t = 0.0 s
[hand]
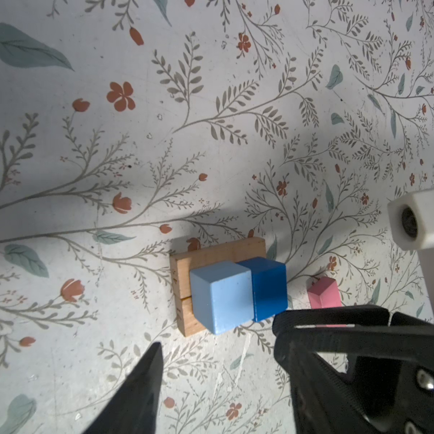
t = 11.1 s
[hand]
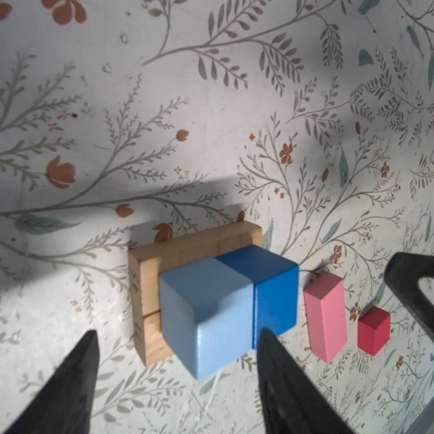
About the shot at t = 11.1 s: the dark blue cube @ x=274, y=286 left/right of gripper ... Right
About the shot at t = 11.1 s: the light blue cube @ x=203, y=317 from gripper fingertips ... 1.5cm
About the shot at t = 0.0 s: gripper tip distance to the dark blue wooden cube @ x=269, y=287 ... 7.3cm
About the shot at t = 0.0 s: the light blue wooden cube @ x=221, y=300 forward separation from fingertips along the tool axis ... 4.5cm
